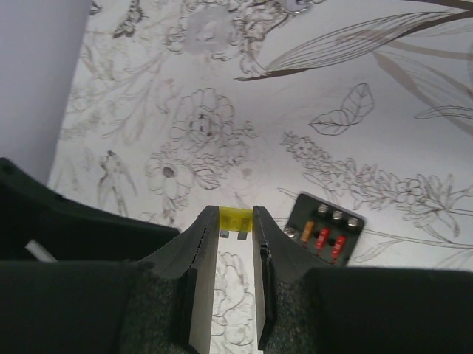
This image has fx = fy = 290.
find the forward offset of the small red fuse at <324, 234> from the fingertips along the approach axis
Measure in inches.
1.9
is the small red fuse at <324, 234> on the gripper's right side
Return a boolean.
true
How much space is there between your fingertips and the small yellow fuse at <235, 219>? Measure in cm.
0.5
